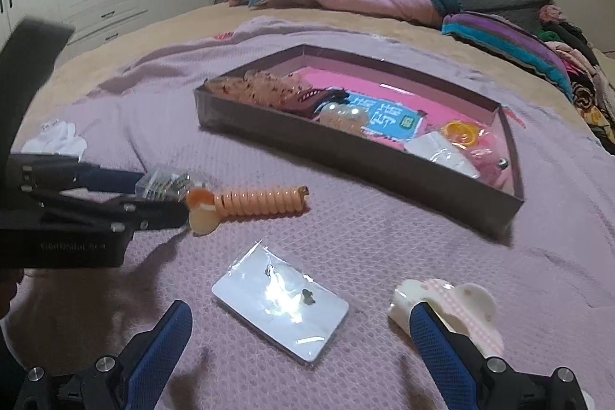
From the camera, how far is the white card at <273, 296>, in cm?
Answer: Maybe 14.5 cm.
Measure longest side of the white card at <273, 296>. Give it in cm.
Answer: Somewhere around 6.5 cm.
